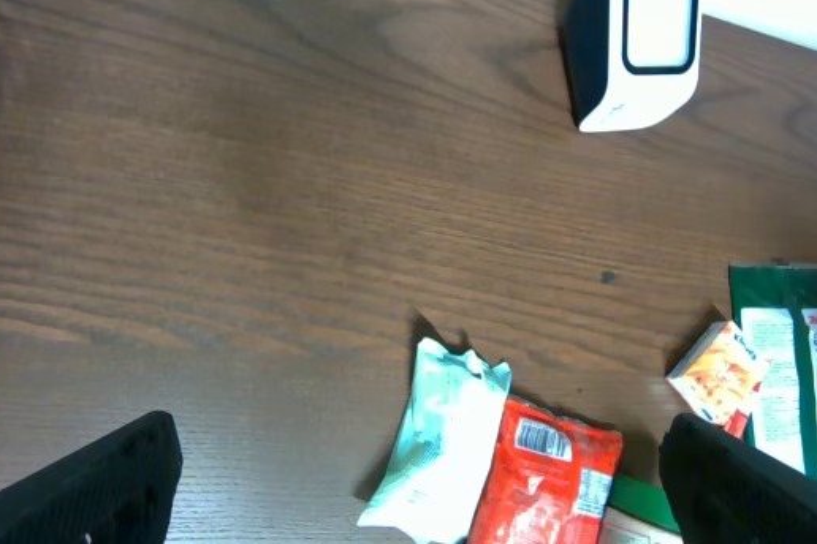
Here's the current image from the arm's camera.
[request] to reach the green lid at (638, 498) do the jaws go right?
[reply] Yes
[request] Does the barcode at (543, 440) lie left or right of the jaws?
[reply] right
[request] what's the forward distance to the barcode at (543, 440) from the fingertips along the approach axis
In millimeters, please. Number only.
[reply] 201
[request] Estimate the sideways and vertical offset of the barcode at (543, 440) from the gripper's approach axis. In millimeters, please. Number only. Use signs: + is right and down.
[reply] (92, 205)
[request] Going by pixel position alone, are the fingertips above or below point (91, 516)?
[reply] Above
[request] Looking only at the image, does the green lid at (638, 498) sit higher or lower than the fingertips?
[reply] Lower
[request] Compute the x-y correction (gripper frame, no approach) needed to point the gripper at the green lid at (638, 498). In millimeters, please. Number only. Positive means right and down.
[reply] (167, 256)
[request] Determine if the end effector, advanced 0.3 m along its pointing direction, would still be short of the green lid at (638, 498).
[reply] No
